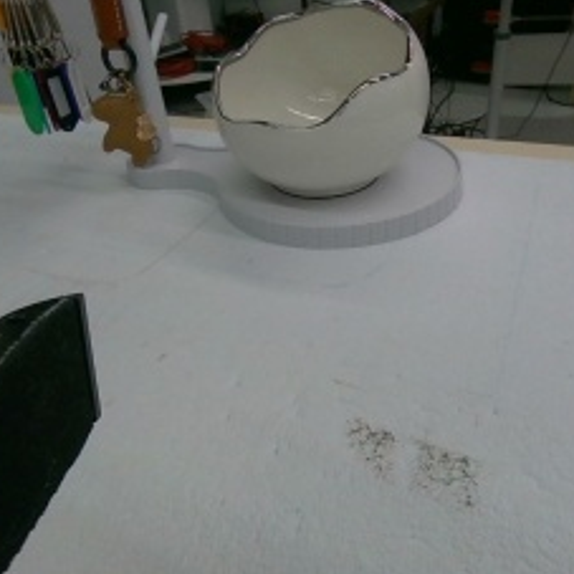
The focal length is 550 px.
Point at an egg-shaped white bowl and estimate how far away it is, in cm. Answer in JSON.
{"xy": [324, 84], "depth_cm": 38.4}
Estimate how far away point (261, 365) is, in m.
0.251
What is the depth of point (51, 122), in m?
0.390
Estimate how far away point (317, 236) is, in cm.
32.5
